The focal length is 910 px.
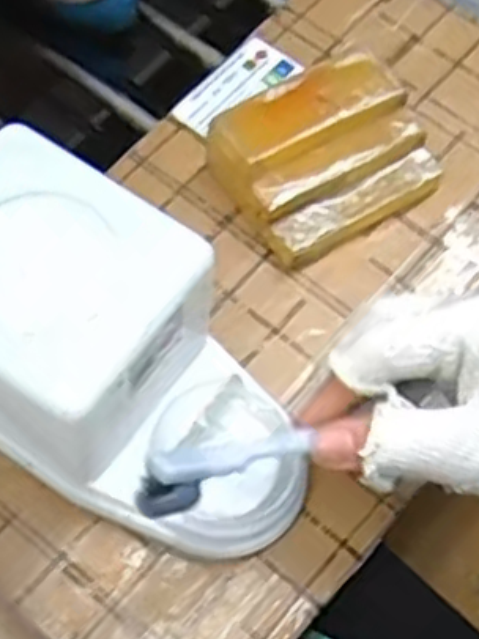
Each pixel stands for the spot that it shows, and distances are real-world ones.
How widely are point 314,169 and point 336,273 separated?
53 mm

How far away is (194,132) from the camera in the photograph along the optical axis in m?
0.529

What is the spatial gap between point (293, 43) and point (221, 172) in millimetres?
105

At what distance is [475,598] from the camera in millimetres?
558

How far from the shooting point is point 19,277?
35.9 cm

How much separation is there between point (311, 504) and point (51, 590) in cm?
12.9

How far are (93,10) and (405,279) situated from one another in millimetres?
266

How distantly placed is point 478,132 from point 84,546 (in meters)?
0.318

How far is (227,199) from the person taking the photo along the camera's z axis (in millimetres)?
509

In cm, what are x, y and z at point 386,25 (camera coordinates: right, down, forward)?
(8.2, -16.4, 57.5)

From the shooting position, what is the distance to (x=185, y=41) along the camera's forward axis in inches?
24.78

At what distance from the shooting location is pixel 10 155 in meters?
0.383

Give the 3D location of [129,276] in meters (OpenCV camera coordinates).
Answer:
(-0.044, -0.016, 0.365)

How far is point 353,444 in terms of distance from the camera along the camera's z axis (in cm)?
34.3

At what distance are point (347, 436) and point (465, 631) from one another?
28.1 centimetres

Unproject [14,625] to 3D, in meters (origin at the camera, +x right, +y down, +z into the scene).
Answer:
(-0.071, 0.096, 0.270)

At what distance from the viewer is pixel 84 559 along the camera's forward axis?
40.5 centimetres

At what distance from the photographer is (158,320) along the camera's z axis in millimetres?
359
